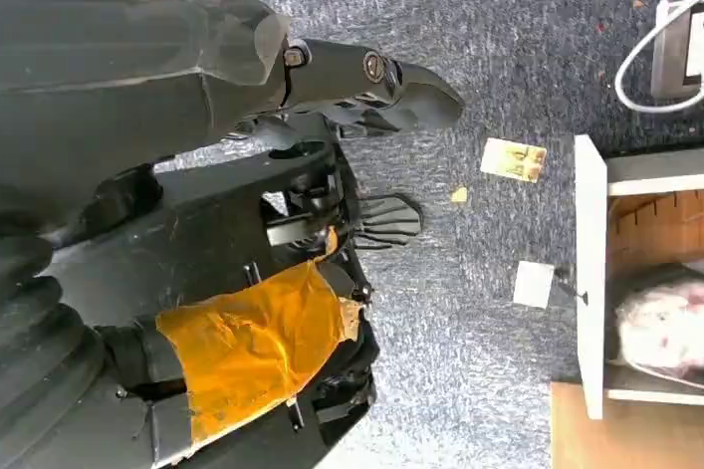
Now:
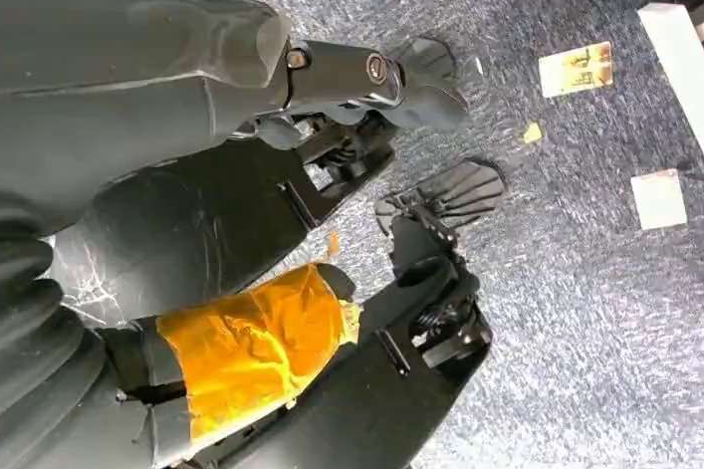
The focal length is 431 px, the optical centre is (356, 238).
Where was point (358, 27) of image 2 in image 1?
[343, 34]
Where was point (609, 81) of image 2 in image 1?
[534, 180]
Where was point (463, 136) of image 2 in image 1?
[402, 173]
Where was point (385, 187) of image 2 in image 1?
hidden
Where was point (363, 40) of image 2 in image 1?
hidden
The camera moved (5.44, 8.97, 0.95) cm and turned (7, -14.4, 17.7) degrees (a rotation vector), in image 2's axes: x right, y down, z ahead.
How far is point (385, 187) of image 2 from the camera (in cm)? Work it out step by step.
Match in image 1: hidden, so can't triangulate
Depth ≈ 73.4 cm
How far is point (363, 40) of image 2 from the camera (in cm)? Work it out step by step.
Match in image 1: hidden, so can't triangulate
Depth ≈ 62.6 cm
